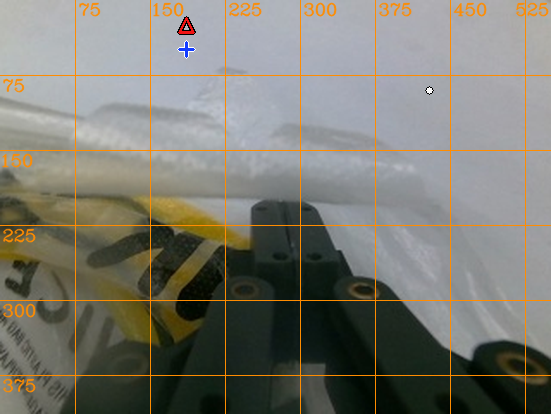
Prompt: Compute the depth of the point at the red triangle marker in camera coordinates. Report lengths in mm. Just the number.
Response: 161

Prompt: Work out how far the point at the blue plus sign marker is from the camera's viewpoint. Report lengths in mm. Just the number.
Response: 154

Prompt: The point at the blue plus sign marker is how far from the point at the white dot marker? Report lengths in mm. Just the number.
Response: 98

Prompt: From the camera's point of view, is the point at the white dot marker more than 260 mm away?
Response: no

